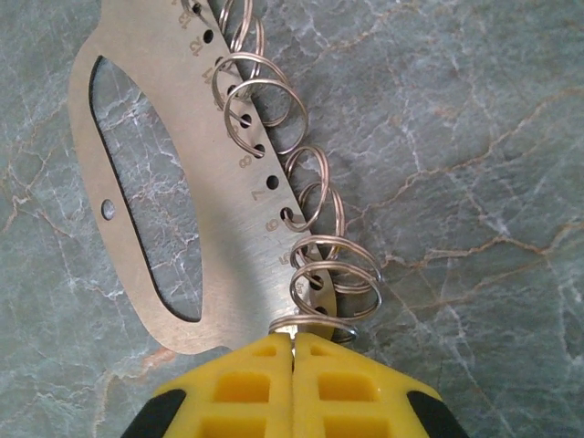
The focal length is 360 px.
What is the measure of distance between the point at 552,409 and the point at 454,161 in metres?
0.06

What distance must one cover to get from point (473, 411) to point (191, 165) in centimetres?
10.4

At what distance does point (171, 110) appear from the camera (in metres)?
0.12

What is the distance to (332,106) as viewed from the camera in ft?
0.31

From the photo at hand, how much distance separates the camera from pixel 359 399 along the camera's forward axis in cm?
7.3

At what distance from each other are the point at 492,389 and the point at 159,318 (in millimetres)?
104

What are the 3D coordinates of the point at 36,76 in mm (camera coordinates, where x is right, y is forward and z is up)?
(-113, 154, 61)

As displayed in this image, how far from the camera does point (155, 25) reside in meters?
0.12

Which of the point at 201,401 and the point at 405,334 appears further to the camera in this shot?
the point at 405,334

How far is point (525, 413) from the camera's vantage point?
7.8 cm

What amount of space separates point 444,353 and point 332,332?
2.8 cm

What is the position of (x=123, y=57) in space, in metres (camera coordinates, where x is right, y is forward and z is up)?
(-0.063, 0.129, 0.058)

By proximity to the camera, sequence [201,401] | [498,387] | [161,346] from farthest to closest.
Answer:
[161,346], [498,387], [201,401]

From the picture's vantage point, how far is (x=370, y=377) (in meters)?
0.07

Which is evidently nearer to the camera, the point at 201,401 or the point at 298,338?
the point at 201,401

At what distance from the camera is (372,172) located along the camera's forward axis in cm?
9.1

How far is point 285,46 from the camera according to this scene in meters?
0.10
